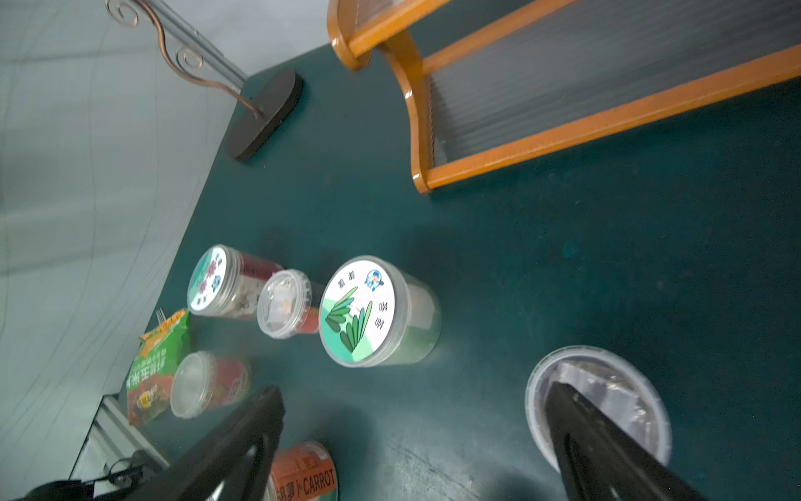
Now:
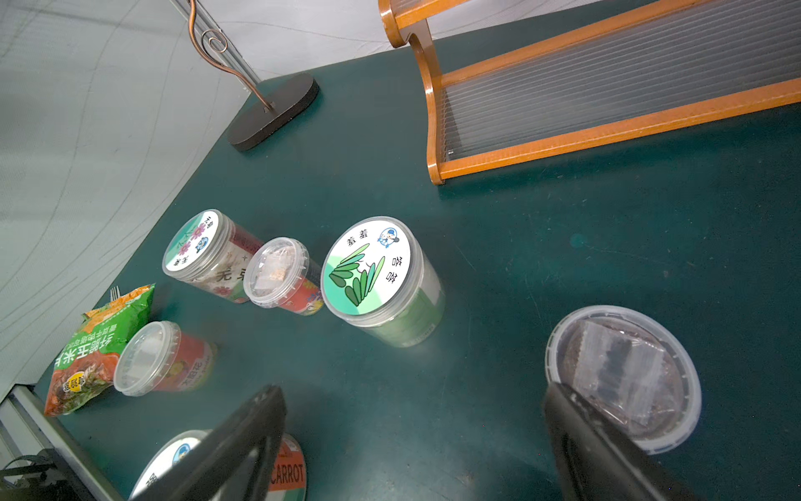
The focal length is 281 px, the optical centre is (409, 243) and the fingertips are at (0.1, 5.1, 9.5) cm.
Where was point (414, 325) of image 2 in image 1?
[411, 353]
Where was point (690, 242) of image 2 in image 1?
[688, 248]
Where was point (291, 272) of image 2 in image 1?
[297, 305]
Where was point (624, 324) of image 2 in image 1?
[601, 368]
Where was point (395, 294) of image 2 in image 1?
[383, 341]
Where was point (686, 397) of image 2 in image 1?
[656, 443]
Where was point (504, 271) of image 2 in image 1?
[497, 285]
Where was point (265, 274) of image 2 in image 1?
[275, 307]
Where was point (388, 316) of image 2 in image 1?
[381, 358]
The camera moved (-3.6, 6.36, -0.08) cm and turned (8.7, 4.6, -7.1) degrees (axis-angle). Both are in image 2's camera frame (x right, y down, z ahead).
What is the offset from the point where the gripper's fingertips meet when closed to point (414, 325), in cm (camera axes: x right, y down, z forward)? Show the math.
Same point in image 1: (411, 353)
Lens distortion: small
With the camera's turn undone = (411, 353) rotated by (-8.7, -4.6, 7.1) degrees = (370, 404)
Disparity in y = 404 − 325 = 79 px
Pixels from centre = 404 − 243 = 161 px
Depth = (focal length × move down − pixels from centre × move ahead) / disparity = (281 × 6.36 − 161 × (-0.08)) / 79 = (1787.16 − (-12.88)) / 79 = 1800.04 / 79 = 22.8 cm
Right of the camera ≈ 0.4 cm
Down from the camera ≈ 6.2 cm
Offset = (right, down, depth) − fingertips = (0.4, 6.2, 22.8) − (0.1, 5.1, 9.5) = (0.3, 1.1, 13.3) cm
Would closing now pinch that exact spot? no
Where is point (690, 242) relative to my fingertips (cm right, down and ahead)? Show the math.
Same point in image 1: (688, 248)
Lens distortion: small
With the camera's turn undone = (688, 248) rotated by (-8.7, -4.6, 7.1) degrees = (647, 321)
Disparity in y = 321 − 242 = 79 px
Pixels from centre = 321 − 243 = 78 px
Depth = (focal length × move down − pixels from centre × move ahead) / disparity = (281 × 6.36 − 78 × (-0.08)) / 79 = (1787.16 − (-6.24)) / 79 = 1793.4 / 79 = 22.7 cm
Right of the camera = (x − centre x) × depth / focal length = (690 − 409) × 22.7 / 281 = 22.7 cm
Down from the camera = (y − centre y) × depth / focal length = (242 − 243) × 22.7 / 281 = -0.1 cm
Offset = (right, down, depth) − fingertips = (22.7, -0.1, 22.7) − (0.1, 5.1, 9.5) = (22.6, -5.2, 13.2) cm
Would closing now pinch that exact spot? no
